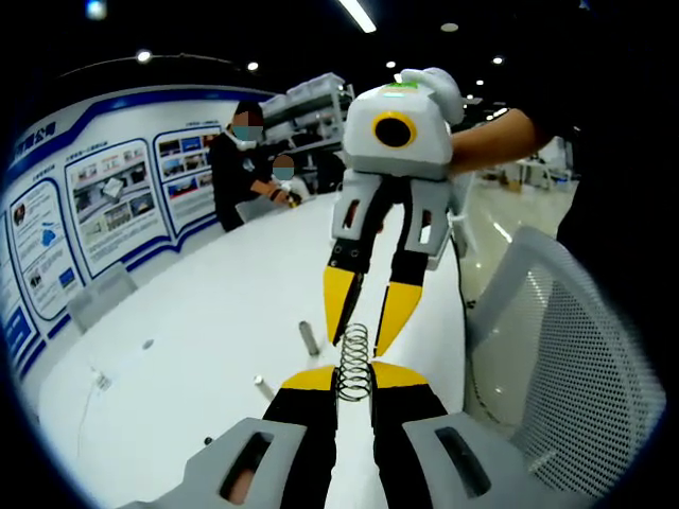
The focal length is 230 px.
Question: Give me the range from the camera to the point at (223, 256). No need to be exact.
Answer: 32 inches

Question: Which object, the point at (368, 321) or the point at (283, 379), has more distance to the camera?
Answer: the point at (368, 321)

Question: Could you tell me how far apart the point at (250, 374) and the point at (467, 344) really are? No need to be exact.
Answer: 12 inches

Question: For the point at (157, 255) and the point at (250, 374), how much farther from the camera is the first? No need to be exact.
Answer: 52 inches

